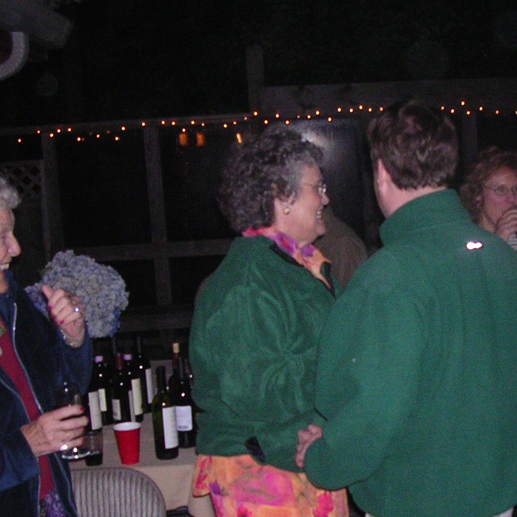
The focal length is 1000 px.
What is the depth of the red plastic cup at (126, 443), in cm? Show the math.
Edge pixels: (126, 421), (126, 465)
True span: about 13.9 cm
Apparent span = 465 - 421 = 44 px
Distance from the camera = focal length * true span / apparent span = 1000 * 13.9 / 44 = 315.9 cm
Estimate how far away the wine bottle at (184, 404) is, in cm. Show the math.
Edge pixels: (174, 349), (191, 447)
True span: about 33.8 cm
Apparent span = sqrt((191 - 174)^2 + (447 - 349)^2) = 99 px
Distance from the camera = focal length * true span / apparent span = 1000 * 33.8 / 99 = 341.4 cm
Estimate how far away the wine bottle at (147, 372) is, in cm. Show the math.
Edge pixels: (136, 336), (150, 410)
True span: about 30.9 cm
Apparent span = sqrt((150 - 136)^2 + (410 - 336)^2) = 75 px
Distance from the camera = focal length * true span / apparent span = 1000 * 30.9 / 75 = 412.0 cm
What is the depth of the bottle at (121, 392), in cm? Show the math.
Edge pixels: (117, 353), (123, 422)
True span: about 26.4 cm
Apparent span = sqrt((123 - 117)^2 + (422 - 353)^2) = 69 px
Distance from the camera = focal length * true span / apparent span = 1000 * 26.4 / 69 = 382.6 cm
